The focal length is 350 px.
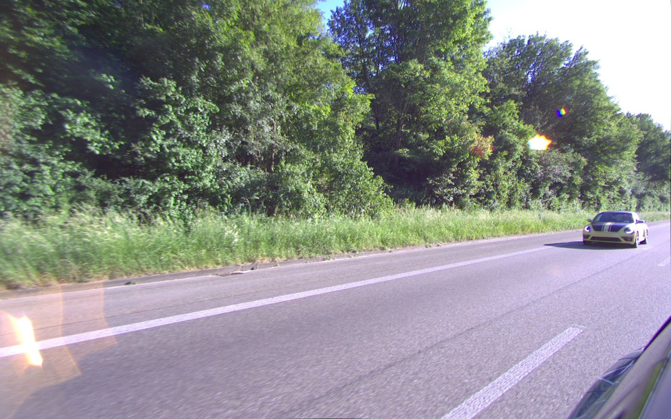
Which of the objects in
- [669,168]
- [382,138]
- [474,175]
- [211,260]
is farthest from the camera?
[669,168]

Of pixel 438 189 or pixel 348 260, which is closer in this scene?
pixel 348 260

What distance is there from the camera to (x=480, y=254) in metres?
11.1

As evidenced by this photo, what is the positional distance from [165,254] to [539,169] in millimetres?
31571

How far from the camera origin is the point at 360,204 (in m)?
17.1

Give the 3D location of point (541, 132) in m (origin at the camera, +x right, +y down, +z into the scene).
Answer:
(19.46, -6.51, 32.10)

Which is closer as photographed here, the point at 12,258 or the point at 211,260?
the point at 12,258

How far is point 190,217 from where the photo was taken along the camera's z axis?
36.4 feet

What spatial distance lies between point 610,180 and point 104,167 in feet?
182

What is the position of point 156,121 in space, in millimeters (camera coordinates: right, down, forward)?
(-5195, -2396, 10313)

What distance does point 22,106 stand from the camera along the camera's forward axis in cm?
868

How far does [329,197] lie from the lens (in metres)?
16.0

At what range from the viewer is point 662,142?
6340 cm

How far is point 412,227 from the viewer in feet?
46.7

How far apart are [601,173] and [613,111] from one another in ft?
26.2

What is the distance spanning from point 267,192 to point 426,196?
12.1 meters

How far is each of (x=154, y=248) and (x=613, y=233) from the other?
55.2 ft

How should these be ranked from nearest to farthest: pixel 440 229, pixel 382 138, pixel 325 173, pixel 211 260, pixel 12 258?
pixel 12 258 → pixel 211 260 → pixel 440 229 → pixel 325 173 → pixel 382 138

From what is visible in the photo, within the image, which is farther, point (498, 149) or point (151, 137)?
point (498, 149)

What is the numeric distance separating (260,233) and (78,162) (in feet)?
17.8

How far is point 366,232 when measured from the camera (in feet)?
39.6

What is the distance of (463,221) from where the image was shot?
16703 mm

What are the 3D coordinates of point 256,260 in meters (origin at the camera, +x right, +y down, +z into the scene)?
(-1.91, 1.37, 8.92)
